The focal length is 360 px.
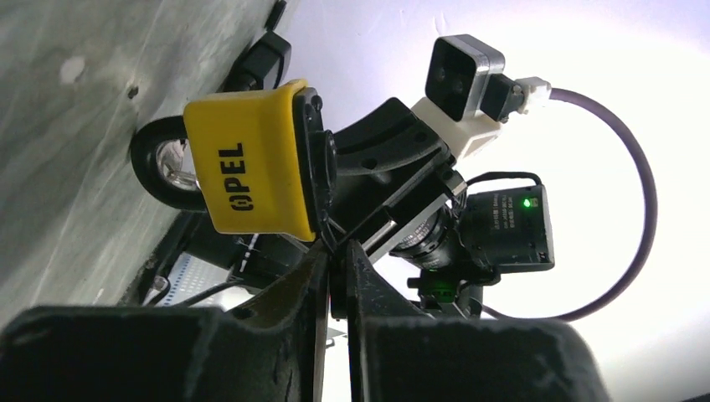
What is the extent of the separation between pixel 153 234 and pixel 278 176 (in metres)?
0.20

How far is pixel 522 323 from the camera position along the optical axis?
0.03 meters

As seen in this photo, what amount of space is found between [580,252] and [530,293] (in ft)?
0.50

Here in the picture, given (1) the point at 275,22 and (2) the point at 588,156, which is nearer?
(1) the point at 275,22

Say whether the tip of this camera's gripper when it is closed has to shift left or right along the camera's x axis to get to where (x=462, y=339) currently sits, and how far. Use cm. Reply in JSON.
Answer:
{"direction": "right", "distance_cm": 1.6}

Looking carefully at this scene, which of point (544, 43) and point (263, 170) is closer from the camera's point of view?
point (263, 170)

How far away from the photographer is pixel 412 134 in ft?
0.67

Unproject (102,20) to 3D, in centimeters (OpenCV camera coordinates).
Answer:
(-4.8, -3.5, 6.8)

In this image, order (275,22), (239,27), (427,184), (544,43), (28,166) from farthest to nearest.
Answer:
1. (544,43)
2. (275,22)
3. (427,184)
4. (239,27)
5. (28,166)

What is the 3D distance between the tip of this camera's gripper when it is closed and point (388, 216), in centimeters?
6.6

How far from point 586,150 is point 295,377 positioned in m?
0.75

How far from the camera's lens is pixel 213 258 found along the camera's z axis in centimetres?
39.5

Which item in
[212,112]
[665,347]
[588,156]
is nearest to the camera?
[212,112]

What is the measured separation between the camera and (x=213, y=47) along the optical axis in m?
0.16

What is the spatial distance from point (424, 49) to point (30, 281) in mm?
579

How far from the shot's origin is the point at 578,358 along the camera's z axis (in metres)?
0.03

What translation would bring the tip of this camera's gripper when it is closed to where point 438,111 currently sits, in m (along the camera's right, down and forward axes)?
(0.061, -0.077, 0.086)

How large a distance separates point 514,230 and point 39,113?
0.25 meters

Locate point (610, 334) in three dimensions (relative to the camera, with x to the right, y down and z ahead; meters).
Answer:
(0.696, 0.356, 0.969)

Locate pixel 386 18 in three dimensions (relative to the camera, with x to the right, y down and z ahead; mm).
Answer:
(49, -280, 546)

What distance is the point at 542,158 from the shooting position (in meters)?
0.67

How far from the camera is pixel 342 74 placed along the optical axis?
593 millimetres

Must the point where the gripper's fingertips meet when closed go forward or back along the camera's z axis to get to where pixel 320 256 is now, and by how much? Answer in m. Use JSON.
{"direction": "back", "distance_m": 0.030}

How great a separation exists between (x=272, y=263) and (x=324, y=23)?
1.233ft

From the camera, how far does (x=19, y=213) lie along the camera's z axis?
0.243 feet

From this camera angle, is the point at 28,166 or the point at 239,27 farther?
the point at 239,27

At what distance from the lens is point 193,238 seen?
38.9cm
